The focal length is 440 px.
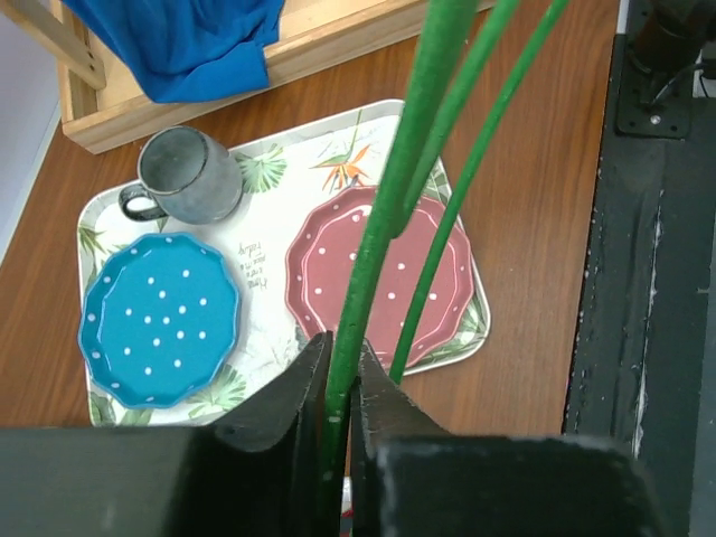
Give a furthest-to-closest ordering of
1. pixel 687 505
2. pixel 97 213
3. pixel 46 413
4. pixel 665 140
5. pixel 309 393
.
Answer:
pixel 97 213 → pixel 46 413 → pixel 665 140 → pixel 687 505 → pixel 309 393

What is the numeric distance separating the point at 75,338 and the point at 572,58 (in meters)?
0.675

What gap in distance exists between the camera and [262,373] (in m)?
0.467

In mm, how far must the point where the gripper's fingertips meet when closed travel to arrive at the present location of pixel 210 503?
110

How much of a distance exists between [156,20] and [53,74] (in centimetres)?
30.5

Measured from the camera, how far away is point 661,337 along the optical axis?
411mm

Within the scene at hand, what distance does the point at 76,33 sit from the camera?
1.960 ft

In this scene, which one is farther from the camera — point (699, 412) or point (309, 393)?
point (699, 412)

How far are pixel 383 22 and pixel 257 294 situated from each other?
0.350m

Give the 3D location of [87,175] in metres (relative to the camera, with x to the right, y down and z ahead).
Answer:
(-0.370, -0.130, 0.576)

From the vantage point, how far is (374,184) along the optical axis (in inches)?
19.59

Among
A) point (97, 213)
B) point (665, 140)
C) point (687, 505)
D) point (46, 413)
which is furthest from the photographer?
point (97, 213)

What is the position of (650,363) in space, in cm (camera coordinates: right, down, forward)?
(27.0, 8.6, 40.8)

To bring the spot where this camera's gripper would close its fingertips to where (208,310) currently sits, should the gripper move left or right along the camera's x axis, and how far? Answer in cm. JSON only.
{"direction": "left", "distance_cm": 16.5}

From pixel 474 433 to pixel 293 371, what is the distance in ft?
1.205

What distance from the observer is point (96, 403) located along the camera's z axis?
0.480 metres

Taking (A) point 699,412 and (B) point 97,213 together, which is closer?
(A) point 699,412

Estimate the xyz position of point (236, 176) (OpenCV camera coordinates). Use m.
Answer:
(-0.143, -0.107, 0.486)

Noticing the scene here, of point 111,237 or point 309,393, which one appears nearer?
point 309,393

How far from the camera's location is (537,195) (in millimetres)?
469

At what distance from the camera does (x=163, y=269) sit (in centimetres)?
50.3

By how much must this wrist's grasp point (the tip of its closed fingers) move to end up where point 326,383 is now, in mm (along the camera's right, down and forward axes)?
(-1, 3, -40)

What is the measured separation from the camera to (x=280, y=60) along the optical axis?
1.703 feet

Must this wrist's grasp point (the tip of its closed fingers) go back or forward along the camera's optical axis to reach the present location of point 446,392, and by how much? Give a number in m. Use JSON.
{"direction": "forward", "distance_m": 0.289}

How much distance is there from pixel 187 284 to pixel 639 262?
480mm

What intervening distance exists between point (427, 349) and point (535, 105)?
305 mm

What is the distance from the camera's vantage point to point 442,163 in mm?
493
